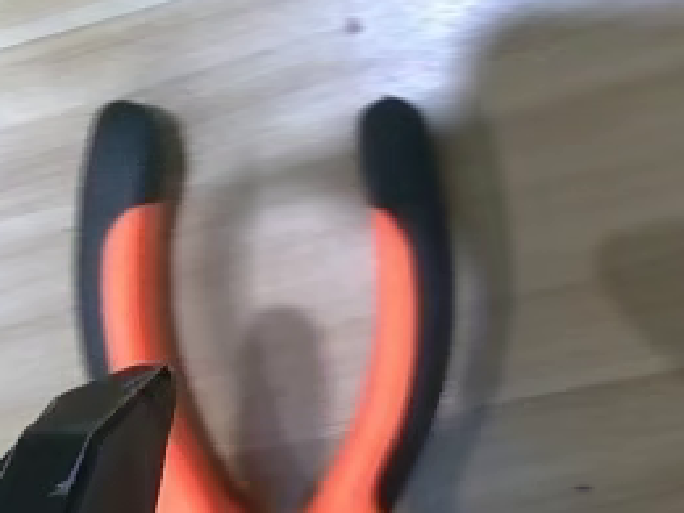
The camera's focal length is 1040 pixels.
what is distance of the spot at (516,53) to the camera
I need it in centimeters. Just the number. -> 18.2
the depth at the spot at (340,193)? I need it in centimeters. Just the number. -> 19.1
the depth at the spot at (282,19)? I need it in centimeters. Just the number. -> 19.1
What depth would a depth sensor at the camera report for the spot at (564,146)? I need it in centimeters. Just the number. -> 18.2
Find the distance between the spot at (198,511) and the camera. I need it in centimeters. Just the number. -> 17.3
What's the depth to the spot at (664,209)? I need it in centimeters. Just the number. -> 18.0
